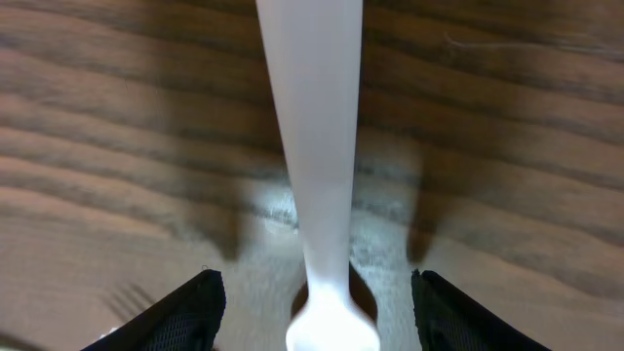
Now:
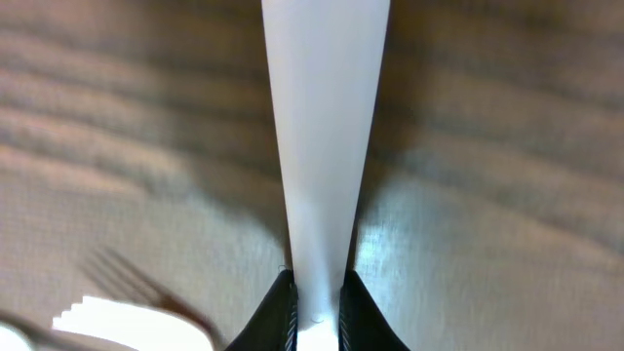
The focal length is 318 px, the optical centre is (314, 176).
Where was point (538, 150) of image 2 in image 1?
[495, 202]
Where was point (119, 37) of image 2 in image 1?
[159, 118]
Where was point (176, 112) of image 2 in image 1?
[201, 173]
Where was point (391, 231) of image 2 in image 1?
[381, 270]
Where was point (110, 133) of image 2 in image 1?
[145, 189]
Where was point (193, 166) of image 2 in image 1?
[212, 215]
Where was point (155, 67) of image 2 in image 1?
[186, 140]
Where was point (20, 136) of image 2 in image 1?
[71, 191]
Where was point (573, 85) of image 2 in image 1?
[516, 153]
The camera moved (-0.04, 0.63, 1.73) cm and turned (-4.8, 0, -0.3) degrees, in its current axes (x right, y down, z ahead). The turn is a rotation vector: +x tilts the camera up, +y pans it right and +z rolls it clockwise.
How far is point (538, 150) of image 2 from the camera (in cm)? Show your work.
In image 1: (495, 202)
Lens distortion: small
Without the rotation = (495, 202) rotated by (4.8, 0, 0.3) degrees = (494, 176)
Shift in x = 494 − 538 = -44 px
Pixels from centre = 494 − 314 = 180 px
Depth = (focal length × move right − pixels from centre × move ahead) / shift = (318 × (-0.04) − 180 × 1.73) / (-44) = (-12.72 − 311.4) / (-44) = -324.12 / (-44) = 7.4 cm
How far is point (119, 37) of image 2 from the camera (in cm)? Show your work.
In image 1: (159, 118)
Lens distortion: small
Without the rotation = (159, 118) rotated by (4.8, 0, 0.3) degrees = (156, 89)
Shift in y = 89 − 37 = 52 px
Pixels from centre = 89 − 176 = -87 px
Depth = (focal length × move down − pixels from centre × move ahead) / shift = (318 × 0.63 − (-87) × 1.73) / 52 = (200.34 − (-150.51)) / 52 = 350.85 / 52 = 6.7 cm
